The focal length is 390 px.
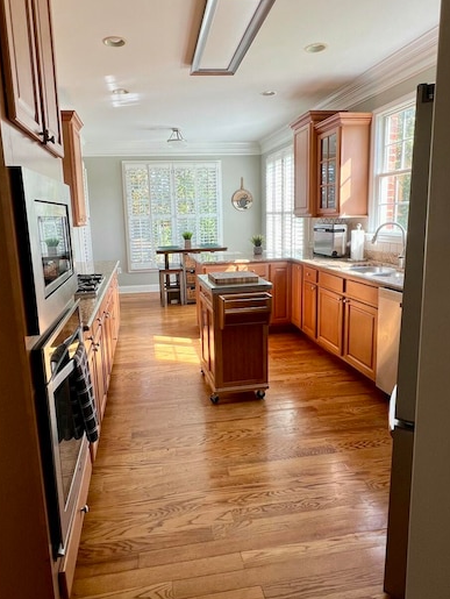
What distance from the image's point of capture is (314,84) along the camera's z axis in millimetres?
4171

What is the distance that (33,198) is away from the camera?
1.11m

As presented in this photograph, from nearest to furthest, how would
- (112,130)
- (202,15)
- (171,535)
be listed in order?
(171,535) < (202,15) < (112,130)

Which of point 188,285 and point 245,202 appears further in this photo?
point 245,202

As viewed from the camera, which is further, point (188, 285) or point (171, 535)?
point (188, 285)

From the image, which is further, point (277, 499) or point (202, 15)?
point (202, 15)

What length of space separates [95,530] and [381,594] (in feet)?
4.09

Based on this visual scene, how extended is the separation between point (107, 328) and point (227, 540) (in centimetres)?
193

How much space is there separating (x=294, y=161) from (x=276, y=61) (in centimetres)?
161

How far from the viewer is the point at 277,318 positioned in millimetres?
4878

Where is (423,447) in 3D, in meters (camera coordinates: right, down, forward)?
(0.55, 0.41, 1.15)

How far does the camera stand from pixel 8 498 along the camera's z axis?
115 centimetres

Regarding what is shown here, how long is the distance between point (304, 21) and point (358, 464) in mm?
2965

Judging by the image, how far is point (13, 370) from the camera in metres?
1.08

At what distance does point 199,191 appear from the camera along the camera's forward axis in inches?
289

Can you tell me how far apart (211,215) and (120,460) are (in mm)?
5753

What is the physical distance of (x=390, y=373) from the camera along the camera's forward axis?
9.57 ft

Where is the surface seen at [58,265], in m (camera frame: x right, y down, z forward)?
(-0.65, -0.14, 1.46)

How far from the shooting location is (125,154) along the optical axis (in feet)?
22.6

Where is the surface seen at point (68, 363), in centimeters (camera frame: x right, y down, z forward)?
(-59, 23, 144)

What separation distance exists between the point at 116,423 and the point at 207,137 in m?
5.55

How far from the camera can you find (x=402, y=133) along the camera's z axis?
3656mm

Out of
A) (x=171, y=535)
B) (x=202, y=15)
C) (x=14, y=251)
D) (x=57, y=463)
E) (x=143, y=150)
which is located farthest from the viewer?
(x=143, y=150)
